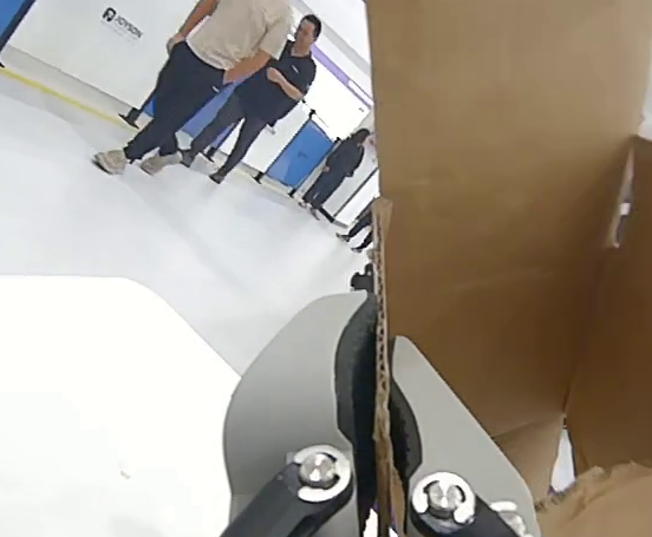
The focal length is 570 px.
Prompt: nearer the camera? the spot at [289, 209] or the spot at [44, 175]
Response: The spot at [44, 175]

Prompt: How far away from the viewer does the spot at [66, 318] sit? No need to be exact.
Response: 23 inches

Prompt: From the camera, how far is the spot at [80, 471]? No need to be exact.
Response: 17 inches

